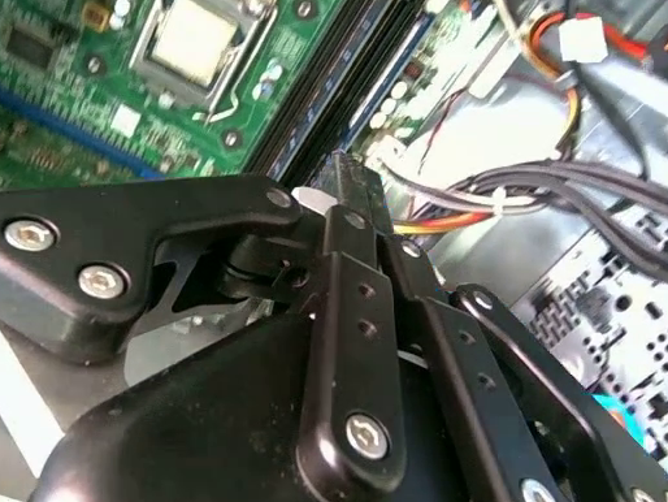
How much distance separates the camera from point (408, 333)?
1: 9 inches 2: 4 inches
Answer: 2: 4 inches
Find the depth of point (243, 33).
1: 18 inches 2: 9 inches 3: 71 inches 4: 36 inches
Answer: 2: 9 inches
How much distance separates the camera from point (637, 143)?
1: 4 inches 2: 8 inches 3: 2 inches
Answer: 2: 8 inches
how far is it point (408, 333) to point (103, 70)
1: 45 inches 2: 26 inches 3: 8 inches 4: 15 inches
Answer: 3: 8 inches
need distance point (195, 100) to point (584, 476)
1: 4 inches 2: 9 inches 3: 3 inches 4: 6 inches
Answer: 2: 9 inches
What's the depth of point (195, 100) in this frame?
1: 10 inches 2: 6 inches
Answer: 1: 10 inches
